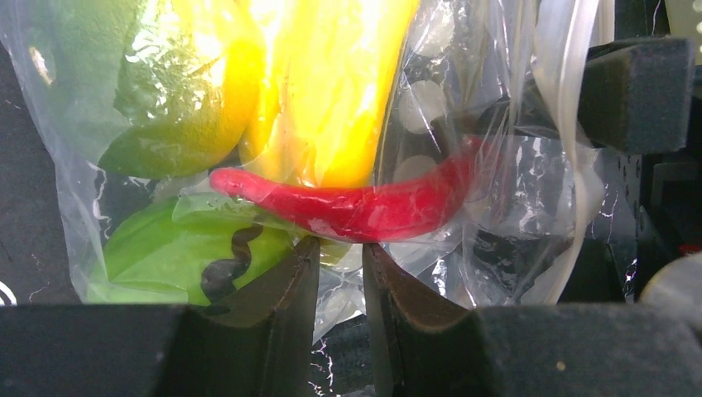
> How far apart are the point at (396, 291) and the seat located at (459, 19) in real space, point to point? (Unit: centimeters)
not found
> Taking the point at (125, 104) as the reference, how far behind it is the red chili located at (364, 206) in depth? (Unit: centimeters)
2.3 cm
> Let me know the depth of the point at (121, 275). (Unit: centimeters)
11.9 cm
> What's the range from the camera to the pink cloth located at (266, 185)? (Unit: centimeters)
not in view
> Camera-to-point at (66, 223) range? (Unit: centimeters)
16.1 cm
